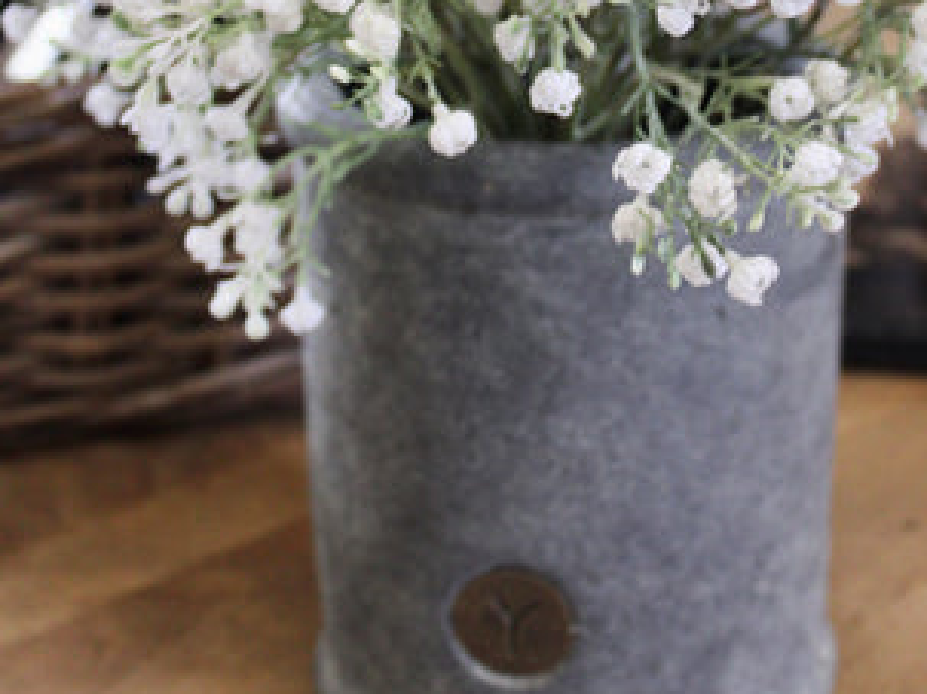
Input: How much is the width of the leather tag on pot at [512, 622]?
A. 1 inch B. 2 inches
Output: A
